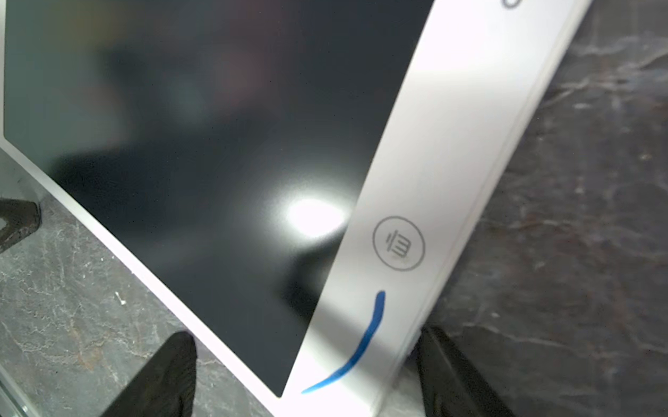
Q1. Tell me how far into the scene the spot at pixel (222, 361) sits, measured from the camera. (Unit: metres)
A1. 0.143 metres.

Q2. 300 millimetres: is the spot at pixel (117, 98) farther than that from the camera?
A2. No.

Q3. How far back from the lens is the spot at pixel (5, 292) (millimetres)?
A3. 232 millimetres.

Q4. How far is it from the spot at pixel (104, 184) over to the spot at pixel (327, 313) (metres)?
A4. 0.117 metres.

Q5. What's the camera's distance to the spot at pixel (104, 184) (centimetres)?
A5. 15.6 centimetres.

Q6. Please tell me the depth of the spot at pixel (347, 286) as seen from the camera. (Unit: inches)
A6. 4.3 inches.

